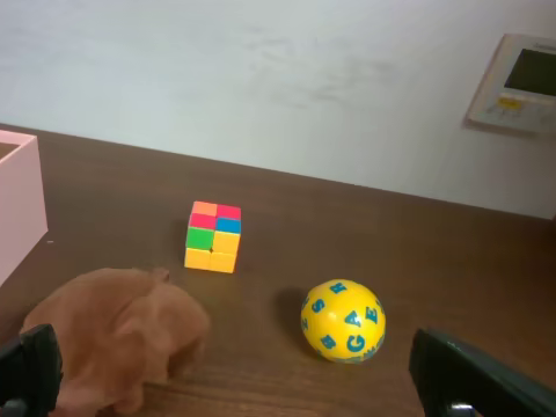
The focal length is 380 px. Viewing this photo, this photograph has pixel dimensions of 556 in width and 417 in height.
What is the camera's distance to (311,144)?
61.3 cm

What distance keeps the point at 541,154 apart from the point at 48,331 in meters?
0.74

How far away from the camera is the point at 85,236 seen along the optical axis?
0.37 metres

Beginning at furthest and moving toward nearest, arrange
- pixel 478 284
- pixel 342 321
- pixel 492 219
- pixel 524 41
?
pixel 492 219 → pixel 524 41 → pixel 478 284 → pixel 342 321

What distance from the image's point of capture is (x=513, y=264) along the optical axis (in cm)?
52.8

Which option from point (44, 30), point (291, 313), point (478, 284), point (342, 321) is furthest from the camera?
point (44, 30)

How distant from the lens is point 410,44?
21.54 inches

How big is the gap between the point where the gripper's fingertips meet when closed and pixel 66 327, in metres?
0.15

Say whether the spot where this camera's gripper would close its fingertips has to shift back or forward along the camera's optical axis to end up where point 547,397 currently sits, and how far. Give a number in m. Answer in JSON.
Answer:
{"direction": "back", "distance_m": 0.030}

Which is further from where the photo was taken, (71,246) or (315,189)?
(315,189)

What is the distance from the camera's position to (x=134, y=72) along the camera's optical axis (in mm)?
540

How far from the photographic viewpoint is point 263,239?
0.45 metres

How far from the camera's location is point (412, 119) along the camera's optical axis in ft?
1.97

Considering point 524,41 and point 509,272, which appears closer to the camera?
point 509,272

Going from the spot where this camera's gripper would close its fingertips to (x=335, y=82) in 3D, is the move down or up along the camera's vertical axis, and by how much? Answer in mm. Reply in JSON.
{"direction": "up", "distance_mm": 221}

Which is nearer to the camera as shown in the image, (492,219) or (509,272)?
(509,272)

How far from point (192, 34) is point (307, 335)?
0.43m

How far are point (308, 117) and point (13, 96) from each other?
0.46m

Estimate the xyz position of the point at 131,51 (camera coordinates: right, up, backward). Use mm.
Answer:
(-213, 228, -525)

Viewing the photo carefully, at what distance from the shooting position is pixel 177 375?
26.6 centimetres

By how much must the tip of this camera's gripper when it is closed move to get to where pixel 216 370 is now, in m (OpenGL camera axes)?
(-0.037, -0.087, -0.185)

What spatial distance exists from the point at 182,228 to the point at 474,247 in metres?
0.40

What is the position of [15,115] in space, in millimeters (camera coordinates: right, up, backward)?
(-421, 150, -559)

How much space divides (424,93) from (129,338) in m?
0.54

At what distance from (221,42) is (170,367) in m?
0.45

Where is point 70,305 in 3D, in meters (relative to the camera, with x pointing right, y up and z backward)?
(-0.122, -0.057, -0.209)

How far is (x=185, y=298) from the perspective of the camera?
25.2 cm
